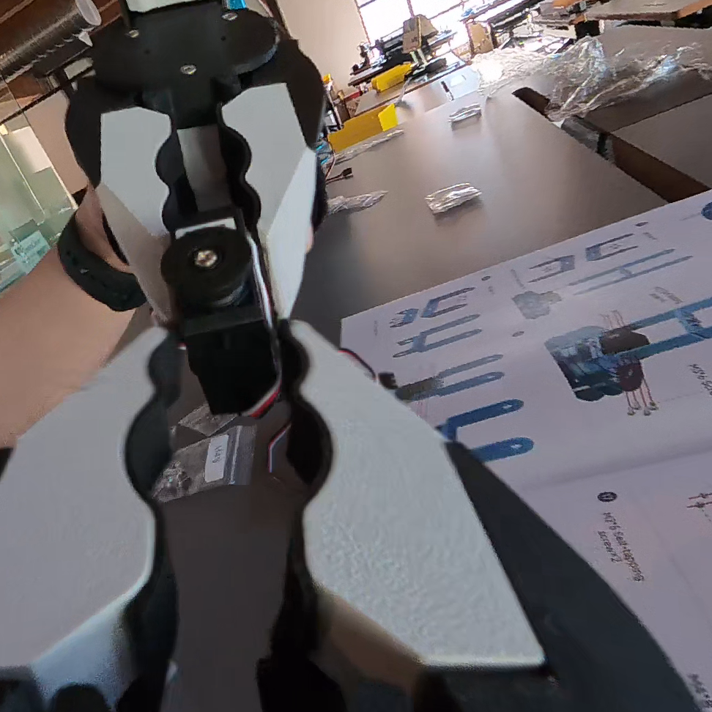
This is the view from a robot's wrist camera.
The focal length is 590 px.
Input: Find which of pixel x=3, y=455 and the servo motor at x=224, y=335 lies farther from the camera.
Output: The servo motor at x=224, y=335, by depth.
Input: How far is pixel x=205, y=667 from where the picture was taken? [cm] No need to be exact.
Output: 19 centimetres, roughly.
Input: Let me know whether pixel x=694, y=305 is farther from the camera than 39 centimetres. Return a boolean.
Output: False
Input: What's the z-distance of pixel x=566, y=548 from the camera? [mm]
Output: About 83 millimetres.
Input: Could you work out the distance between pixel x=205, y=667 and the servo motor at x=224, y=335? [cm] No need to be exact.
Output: About 13 centimetres, straight-line.
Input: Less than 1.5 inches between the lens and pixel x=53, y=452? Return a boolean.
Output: False
